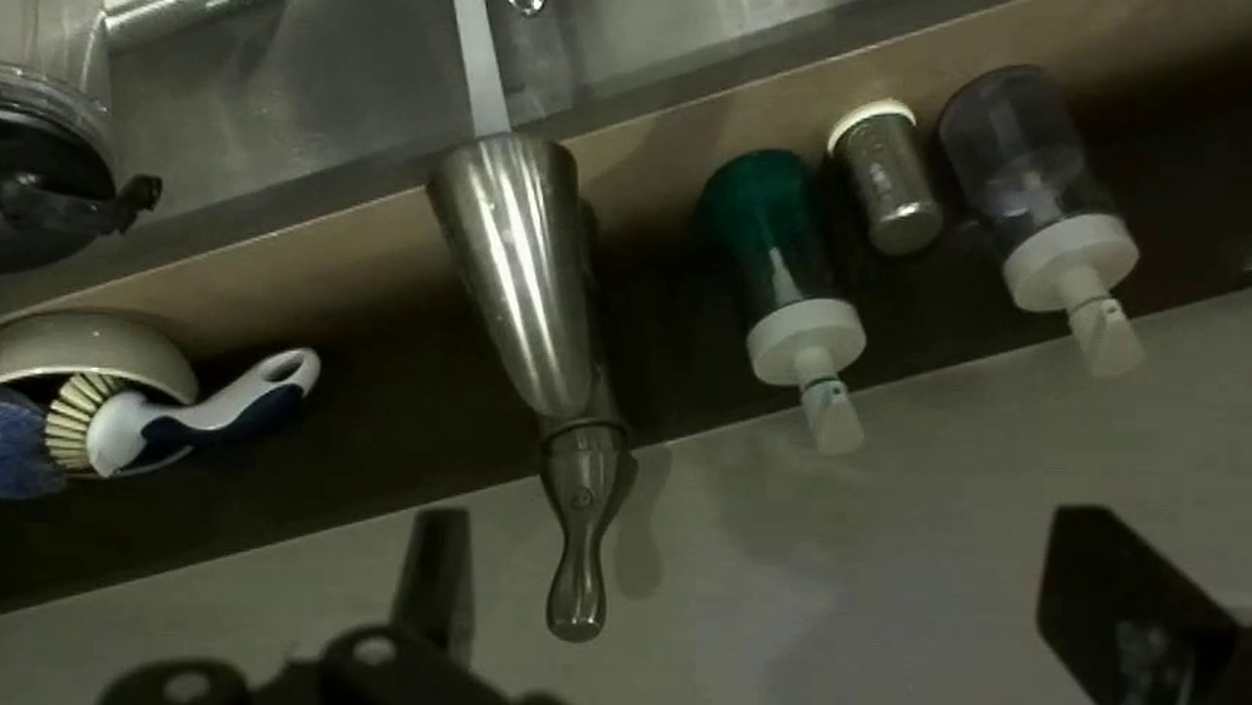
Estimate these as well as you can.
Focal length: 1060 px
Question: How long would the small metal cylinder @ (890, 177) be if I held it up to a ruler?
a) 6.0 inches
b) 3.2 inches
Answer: b

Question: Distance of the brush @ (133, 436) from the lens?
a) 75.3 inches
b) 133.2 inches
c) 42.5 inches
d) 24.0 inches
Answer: d

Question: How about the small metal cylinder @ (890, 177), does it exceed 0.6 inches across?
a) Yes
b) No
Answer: a

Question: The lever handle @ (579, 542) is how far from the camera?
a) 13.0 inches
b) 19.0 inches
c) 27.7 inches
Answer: b

